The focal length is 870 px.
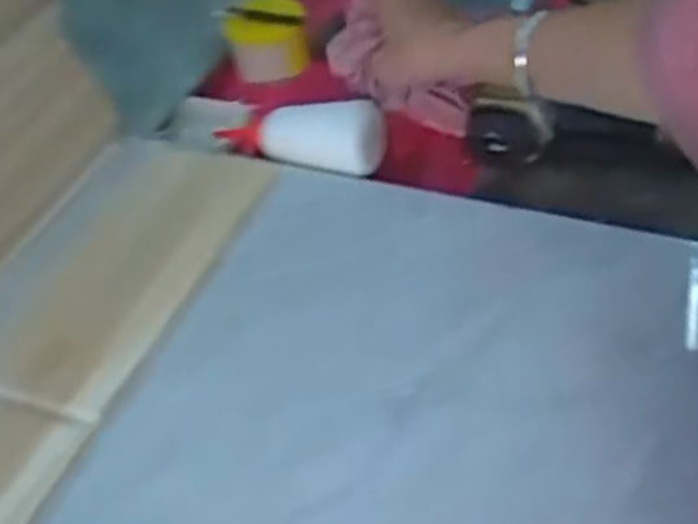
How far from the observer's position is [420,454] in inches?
20.95

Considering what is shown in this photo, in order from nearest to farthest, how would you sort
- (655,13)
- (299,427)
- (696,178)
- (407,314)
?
(655,13)
(299,427)
(407,314)
(696,178)

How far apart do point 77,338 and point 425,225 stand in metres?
0.271

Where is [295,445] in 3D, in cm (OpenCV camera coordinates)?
(-3.3, 11.3, 54.2)

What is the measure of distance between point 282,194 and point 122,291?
0.153 m

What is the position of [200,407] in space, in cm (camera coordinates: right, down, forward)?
(-9.5, 9.4, 56.3)

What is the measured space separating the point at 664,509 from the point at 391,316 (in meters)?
0.216

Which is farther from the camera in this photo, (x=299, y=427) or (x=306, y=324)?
(x=306, y=324)

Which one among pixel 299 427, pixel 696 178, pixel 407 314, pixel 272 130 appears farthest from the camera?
pixel 272 130

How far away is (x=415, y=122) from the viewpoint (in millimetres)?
767

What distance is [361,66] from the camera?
71.8 cm

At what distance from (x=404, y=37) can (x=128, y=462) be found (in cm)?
35.4

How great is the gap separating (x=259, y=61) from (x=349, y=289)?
32.4cm

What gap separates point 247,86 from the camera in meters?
0.860

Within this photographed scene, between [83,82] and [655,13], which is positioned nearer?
[655,13]

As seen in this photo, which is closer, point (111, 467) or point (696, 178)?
point (111, 467)

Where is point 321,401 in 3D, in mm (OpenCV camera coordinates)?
(-18, 90, 563)

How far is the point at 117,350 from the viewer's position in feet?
1.974

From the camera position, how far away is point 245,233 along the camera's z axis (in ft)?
2.238

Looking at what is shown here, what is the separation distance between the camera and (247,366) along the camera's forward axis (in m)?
0.586

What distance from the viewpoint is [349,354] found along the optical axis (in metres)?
0.591

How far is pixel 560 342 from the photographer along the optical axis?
1.894ft

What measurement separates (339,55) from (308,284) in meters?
0.209
